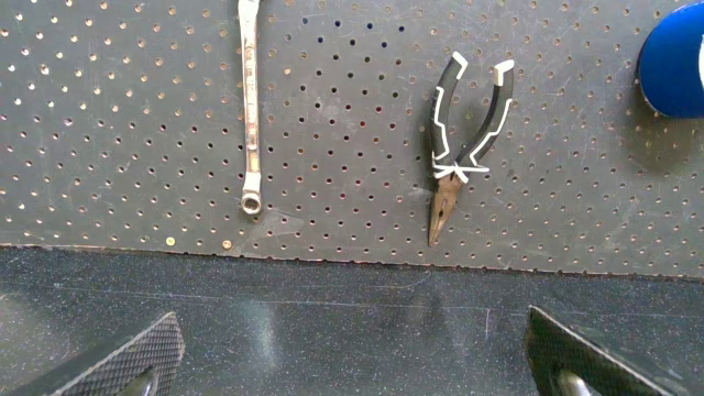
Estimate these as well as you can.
For alignment with the wrench @ (x=253, y=201), is a rightward move of the end effector required? no
Which is in closer range of the fingertips, the pliers @ (x=451, y=171) or the pegboard @ (x=123, y=135)? pliers
How far ahead of your fingertips is the wrench @ (x=253, y=201), counting only the way the gripper faces in centimeters? Number only. 20.8
How much reach is still needed along the approach axis to get level with the blue tape roll @ (x=671, y=70) in centimeters? Number only. 23.3
How much should the hand move in the plane at right angles to the fingers to point right at the blue tape roll @ (x=671, y=70) in centimeters? Number only. Count left and down as positive. [-23.6, -4.1]
